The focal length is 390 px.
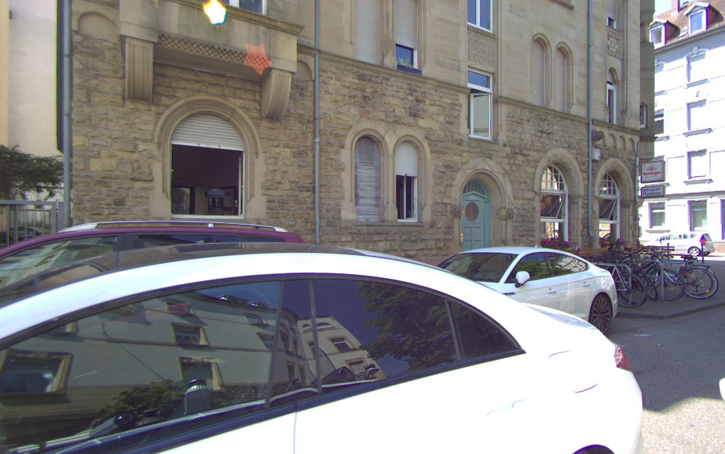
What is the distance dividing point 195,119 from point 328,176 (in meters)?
2.95

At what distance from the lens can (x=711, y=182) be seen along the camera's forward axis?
28595 millimetres

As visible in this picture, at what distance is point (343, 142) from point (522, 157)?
6.40 metres

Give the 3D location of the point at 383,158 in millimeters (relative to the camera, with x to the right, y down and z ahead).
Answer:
(533, -1658, 9783)

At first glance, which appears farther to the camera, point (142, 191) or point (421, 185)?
point (421, 185)

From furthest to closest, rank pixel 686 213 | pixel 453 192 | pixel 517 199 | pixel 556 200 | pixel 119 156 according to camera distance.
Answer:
1. pixel 686 213
2. pixel 556 200
3. pixel 517 199
4. pixel 453 192
5. pixel 119 156

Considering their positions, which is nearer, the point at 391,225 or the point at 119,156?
the point at 119,156

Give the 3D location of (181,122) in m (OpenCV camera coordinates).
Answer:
(-3.52, -1.96, 7.58)

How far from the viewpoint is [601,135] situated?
1470 centimetres

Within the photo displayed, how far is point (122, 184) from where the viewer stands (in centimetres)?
689

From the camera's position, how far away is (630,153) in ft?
52.0

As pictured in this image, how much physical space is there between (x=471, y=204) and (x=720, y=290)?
22.0 ft

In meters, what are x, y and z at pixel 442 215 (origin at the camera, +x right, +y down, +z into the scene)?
(2.19, -0.29, 10.66)

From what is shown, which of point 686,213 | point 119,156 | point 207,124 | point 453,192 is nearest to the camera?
point 119,156

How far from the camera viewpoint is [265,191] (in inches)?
323

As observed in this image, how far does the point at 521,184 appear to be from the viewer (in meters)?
12.4

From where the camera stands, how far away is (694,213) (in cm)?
2994

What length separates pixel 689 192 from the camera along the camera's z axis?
97.4 ft

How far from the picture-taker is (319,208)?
29.0ft

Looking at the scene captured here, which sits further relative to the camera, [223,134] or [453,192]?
[453,192]

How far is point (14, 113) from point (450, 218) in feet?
67.4

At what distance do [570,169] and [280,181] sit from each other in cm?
1061

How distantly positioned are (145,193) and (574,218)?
13427 millimetres
